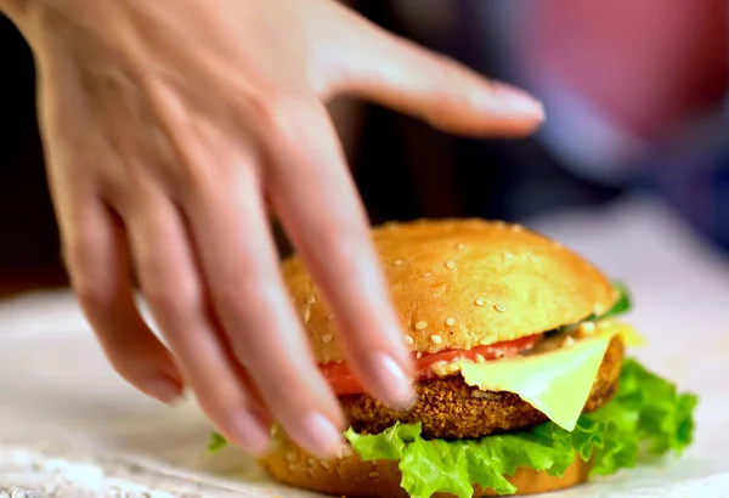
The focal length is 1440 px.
viewer distance to the red tomato slice @ <422, 363> (meters) ... 0.455
the top bun @ <464, 284> camera range (meters) ... 0.465
length estimate for the top bun @ <464, 284> (meters) ... 0.104
lens-to-fried patty distance (meters) ... 0.454
the red tomato slice @ <422, 363> longest visible dimension (meters) ... 0.070
